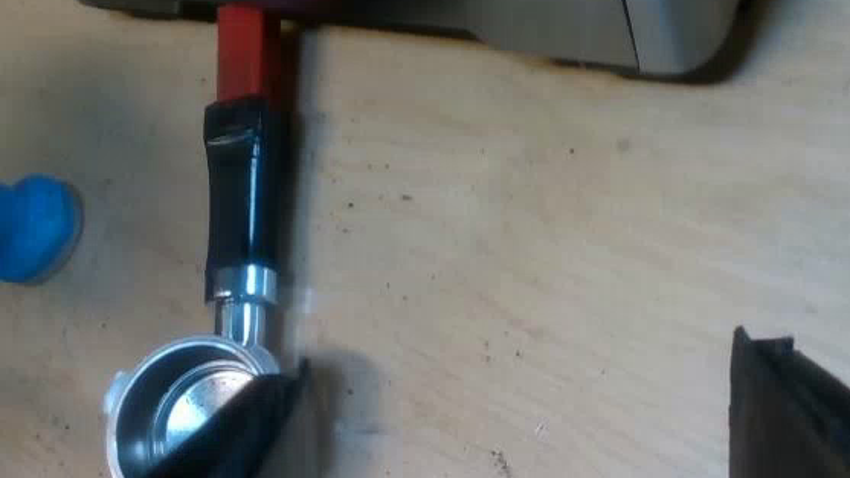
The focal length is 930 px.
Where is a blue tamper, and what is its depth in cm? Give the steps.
Location: (34, 226)
Opposite edges: (41, 174), (41, 280)
Size in the image = 280 - 174 = 106 px
Physical size ≈ 4.8 cm
Depth = focal length · physical size / size in the image = 930 · 4.8 / 106 = 42.1 cm
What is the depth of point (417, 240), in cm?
33.6
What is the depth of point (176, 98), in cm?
42.4
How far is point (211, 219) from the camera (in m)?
0.352
